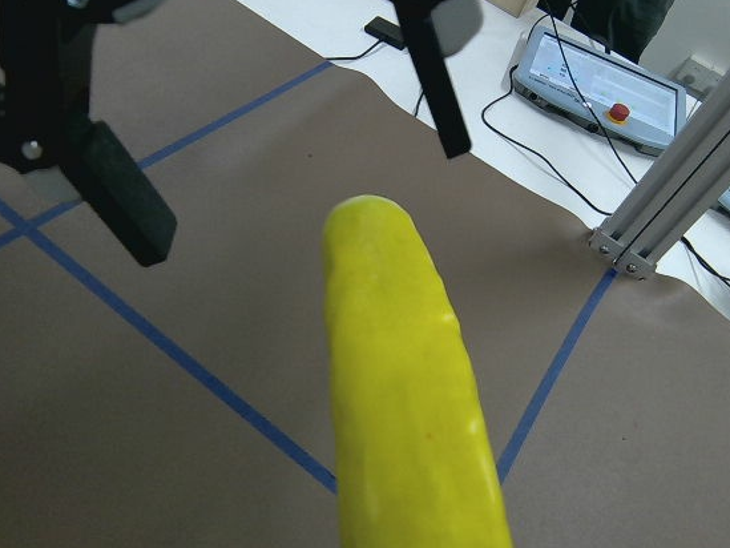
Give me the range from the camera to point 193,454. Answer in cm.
Looks like 40.5 cm.
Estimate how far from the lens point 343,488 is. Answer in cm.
I'd estimate 15.9 cm.
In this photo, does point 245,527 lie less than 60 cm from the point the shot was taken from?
Yes
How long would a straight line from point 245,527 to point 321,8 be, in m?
roughly 0.859 m
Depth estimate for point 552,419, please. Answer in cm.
49.4 cm, roughly.
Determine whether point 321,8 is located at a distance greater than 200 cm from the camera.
No
